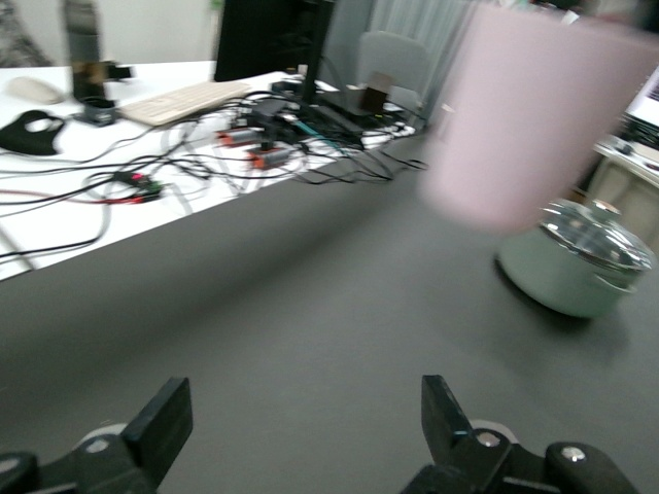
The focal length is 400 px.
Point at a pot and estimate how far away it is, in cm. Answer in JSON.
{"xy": [580, 261], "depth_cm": 67.6}
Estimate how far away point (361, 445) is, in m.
0.464
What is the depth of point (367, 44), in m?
2.140
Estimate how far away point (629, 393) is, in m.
0.648
